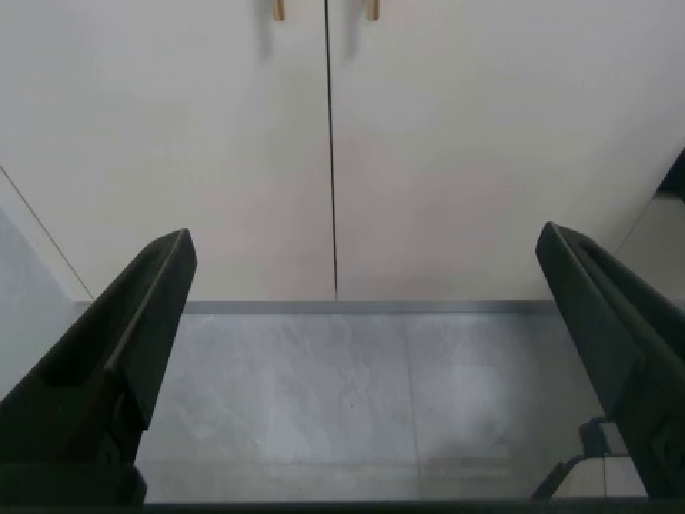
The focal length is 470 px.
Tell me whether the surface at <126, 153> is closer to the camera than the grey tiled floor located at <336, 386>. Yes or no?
Yes.
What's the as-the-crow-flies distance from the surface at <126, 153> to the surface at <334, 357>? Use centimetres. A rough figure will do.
The distance from the surface at <126, 153> to the surface at <334, 357> is 51 centimetres.
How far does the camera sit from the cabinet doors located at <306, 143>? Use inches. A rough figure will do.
In this image, the depth of the cabinet doors located at <306, 143> is roughly 22 inches.
